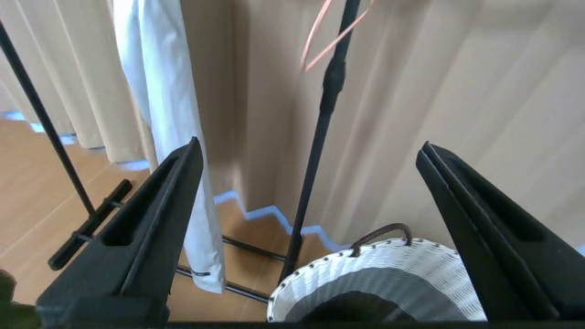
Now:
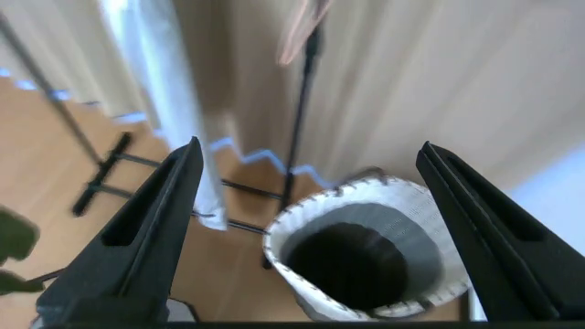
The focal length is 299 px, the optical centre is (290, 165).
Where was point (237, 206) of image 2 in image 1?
[236, 266]
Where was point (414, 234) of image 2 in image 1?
[442, 309]
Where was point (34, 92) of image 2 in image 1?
[42, 136]
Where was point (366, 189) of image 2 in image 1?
[385, 249]
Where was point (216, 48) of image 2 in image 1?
[228, 96]
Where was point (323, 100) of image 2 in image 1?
[336, 152]
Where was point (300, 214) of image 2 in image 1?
[309, 276]
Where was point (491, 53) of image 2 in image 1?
[518, 104]
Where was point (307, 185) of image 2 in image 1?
[316, 247]
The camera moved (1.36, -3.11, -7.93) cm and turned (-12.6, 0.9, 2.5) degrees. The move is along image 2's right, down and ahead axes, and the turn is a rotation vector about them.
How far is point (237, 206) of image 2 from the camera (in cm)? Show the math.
Same point in image 1: (236, 266)
Lens distortion: small
Without the rotation = (236, 266) rotated by (12.6, -0.9, -2.5) degrees = (237, 199)
Disparity in y = 199 − 206 = -7 px, too small to triangulate
Depth by eye ≈ 117.5 cm
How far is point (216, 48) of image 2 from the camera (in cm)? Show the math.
Same point in image 1: (228, 96)
Lens distortion: small
Without the rotation = (228, 96) rotated by (12.6, -0.9, -2.5) degrees = (213, 25)
Disparity in y = 25 − 48 = -23 px
Pixels from centre = 25 − 165 = -140 px
Depth = (focal length × move down − pixels from centre × move ahead) / disparity = (299 × (-3.11) − (-140) × (-7.93)) / (-23) = (-929.89 − 1110.2) / (-23) = -2040.09 / (-23) = 88.7 cm
